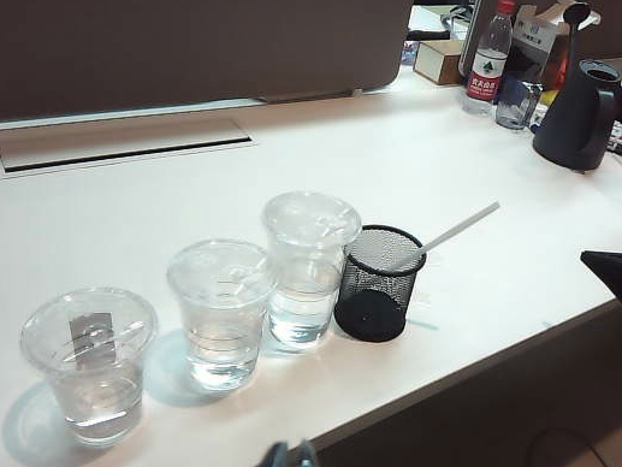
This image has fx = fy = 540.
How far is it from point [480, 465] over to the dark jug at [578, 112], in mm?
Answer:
~869mm
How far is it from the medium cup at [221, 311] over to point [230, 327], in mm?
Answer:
~24mm
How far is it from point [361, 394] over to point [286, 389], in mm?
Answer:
~74mm
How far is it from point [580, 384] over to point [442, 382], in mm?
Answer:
~1236mm
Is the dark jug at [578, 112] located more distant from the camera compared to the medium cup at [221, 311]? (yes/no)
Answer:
yes
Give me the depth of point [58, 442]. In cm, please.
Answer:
~46.7cm
